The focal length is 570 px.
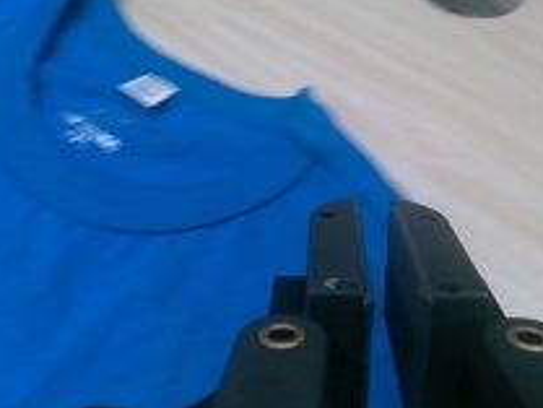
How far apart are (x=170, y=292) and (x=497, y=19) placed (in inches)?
6.94

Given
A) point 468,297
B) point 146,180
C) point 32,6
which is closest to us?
point 468,297

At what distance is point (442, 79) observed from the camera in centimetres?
21.1

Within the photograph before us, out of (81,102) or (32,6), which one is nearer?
(81,102)

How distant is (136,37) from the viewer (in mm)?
223

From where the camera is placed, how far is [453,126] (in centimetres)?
19.6

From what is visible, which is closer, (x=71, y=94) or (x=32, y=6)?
(x=71, y=94)

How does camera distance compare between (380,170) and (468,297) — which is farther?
(380,170)

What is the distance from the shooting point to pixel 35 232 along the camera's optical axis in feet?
0.563

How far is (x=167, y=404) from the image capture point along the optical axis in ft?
0.462

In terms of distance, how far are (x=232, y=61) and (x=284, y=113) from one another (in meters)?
0.037

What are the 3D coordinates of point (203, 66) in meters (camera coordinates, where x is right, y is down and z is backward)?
(-0.025, -0.052, -0.216)

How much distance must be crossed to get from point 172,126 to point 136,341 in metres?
0.077

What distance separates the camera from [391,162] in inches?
7.35

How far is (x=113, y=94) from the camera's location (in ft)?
0.671

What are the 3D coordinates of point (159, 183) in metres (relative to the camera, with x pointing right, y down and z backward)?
(-0.035, -0.007, -0.182)

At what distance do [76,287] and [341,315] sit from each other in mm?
107

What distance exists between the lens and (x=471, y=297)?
0.071 meters

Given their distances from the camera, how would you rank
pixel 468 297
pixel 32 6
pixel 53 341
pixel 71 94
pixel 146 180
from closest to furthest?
pixel 468 297, pixel 53 341, pixel 146 180, pixel 71 94, pixel 32 6

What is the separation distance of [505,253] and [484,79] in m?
0.078

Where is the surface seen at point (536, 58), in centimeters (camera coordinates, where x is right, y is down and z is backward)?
(10.6, -5.8, -21.7)

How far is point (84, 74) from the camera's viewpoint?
21.1 cm

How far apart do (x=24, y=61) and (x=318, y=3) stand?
0.117 meters
